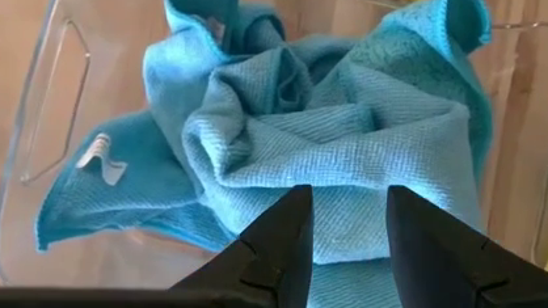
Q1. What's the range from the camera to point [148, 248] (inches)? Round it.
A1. Approximately 12 in.

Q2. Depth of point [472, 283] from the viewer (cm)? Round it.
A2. Approximately 6 cm.

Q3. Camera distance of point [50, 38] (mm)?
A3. Approximately 296 mm.

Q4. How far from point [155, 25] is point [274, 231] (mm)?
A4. Approximately 251 mm.

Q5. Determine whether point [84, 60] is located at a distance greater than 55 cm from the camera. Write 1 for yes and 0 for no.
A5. 0

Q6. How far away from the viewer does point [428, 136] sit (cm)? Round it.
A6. Approximately 17 cm.

